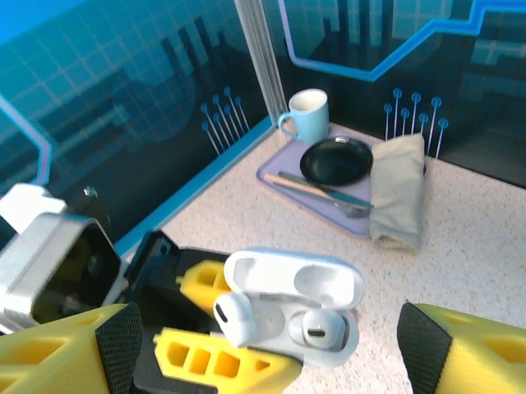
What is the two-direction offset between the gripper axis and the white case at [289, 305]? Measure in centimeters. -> Right by 0.9 cm; down by 3.0 cm.
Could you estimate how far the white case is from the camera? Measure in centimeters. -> 13.9 cm.
